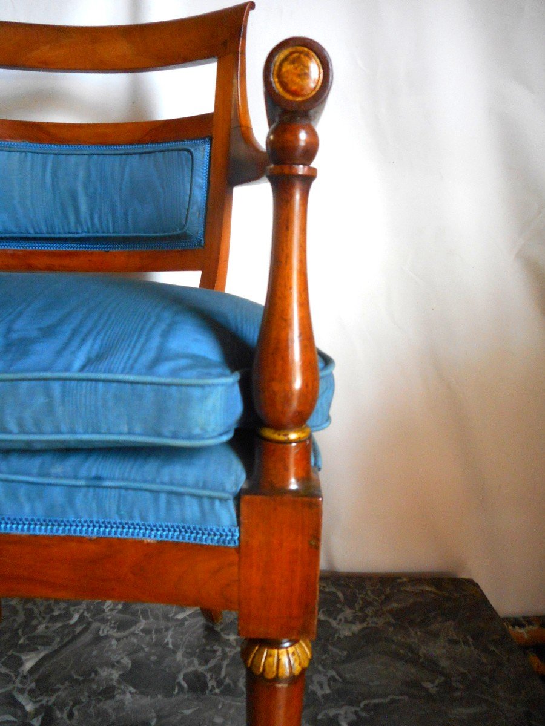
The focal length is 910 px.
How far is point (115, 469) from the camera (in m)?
0.598
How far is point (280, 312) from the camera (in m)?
0.573
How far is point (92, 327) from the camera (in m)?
0.607
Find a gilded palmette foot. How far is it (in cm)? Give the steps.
Position in the image: (276, 657)
Endpoints: (242, 657), (310, 657)
Size in pixels = 310 - 242 = 68 px
Physical size ≈ 4.6 cm
Depth = focal length · physical size / size in pixels = 910 · 4.6 / 68 = 61.6 cm
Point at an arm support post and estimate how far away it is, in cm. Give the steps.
Position in the image: (286, 369)
Endpoints: (277, 639), (295, 37)
Size in pixels = √((295 - 277)² + (639 - 37)²) = 602 px
Physical size ≈ 38.2 cm
Depth = focal length · physical size / size in pixels = 910 · 38.2 / 602 = 57.7 cm
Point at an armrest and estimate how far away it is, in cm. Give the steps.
Position in the image: (287, 253)
Endpoints: (282, 441), (297, 37)
Size in pixels = √((297 - 282)² + (441 - 37)²) = 404 px
Physical size ≈ 25.3 cm
Depth = focal length · physical size / size in pixels = 910 · 25.3 / 404 = 57.0 cm
